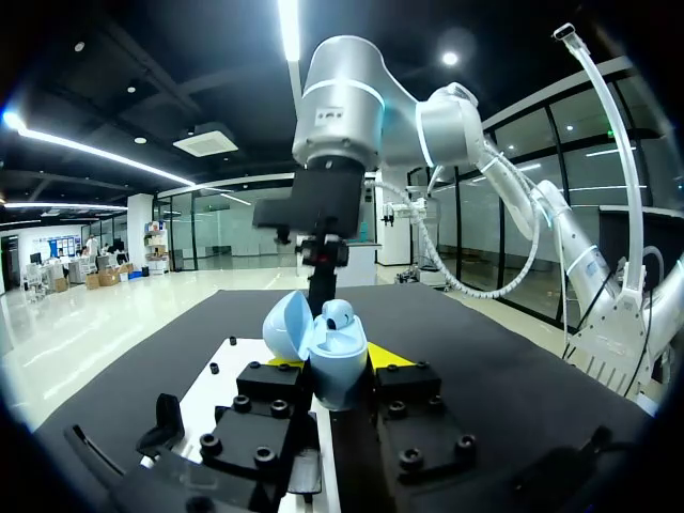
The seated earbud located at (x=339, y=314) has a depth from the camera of 10.5 centimetres.
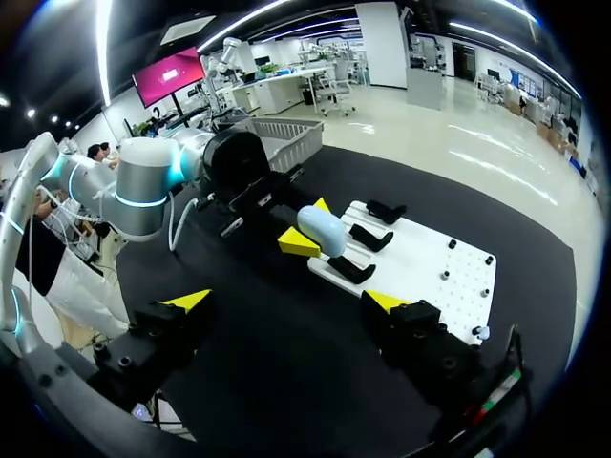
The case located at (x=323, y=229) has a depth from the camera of 17.4 centimetres.
